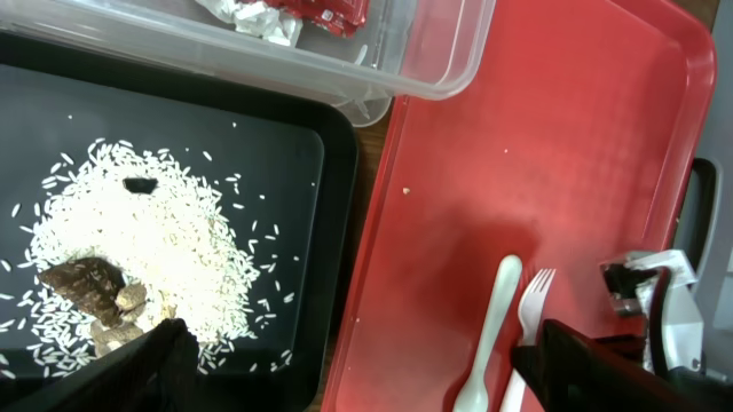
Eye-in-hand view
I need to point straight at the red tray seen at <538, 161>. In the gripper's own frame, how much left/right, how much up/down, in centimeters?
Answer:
13.9 right, then 2.6 down
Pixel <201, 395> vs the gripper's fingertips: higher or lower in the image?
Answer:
lower
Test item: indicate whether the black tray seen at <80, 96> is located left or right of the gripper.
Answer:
left
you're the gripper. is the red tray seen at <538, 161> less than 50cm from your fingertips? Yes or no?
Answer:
yes
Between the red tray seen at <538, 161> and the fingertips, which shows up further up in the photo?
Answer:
the red tray seen at <538, 161>
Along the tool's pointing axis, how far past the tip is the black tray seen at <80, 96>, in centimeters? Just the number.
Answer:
12.7
